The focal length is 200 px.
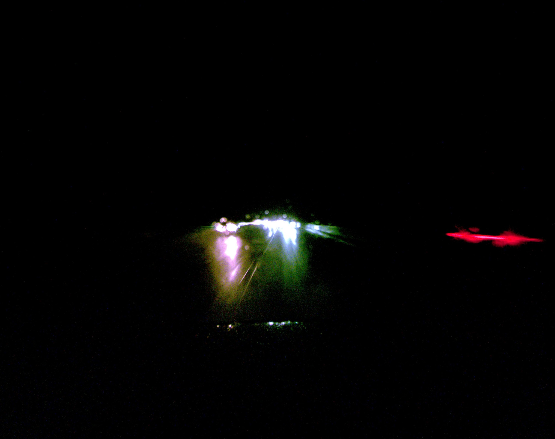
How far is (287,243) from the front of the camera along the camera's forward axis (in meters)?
13.3

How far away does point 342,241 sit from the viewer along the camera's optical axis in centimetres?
1284

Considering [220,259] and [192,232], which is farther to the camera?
[192,232]

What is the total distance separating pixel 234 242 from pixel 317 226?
11513 mm

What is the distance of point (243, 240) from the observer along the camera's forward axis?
52.8ft

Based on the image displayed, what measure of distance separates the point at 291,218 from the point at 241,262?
478 centimetres

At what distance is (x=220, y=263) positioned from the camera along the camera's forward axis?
783cm

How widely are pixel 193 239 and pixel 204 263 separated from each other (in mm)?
11632

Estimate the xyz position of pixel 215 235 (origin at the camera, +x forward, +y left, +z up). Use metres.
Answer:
(23.41, 7.45, -1.92)

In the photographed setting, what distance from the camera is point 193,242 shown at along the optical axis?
15940 millimetres

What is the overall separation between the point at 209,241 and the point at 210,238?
11.2 feet

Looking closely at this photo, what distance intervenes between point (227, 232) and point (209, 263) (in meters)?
16.0

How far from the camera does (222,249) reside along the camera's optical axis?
11429 mm

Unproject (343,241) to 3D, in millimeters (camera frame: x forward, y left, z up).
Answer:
(12643, -4267, -1413)

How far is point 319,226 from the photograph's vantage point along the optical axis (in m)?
22.0

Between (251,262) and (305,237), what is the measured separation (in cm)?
1037

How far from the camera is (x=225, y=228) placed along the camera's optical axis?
23666 millimetres

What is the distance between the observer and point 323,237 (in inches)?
670

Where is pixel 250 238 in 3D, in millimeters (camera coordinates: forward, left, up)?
(17787, 2492, -1751)
